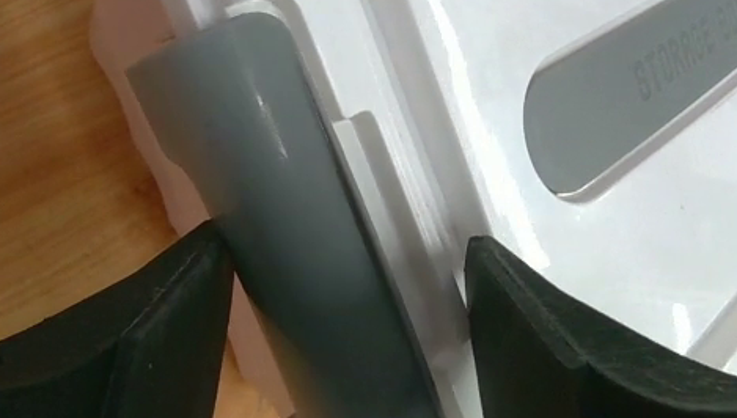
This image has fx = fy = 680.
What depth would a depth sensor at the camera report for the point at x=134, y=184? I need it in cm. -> approximately 25.5 cm
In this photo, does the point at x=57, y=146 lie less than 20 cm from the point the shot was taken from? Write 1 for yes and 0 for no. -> 0
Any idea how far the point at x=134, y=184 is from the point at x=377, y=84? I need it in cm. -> approximately 15.3 cm
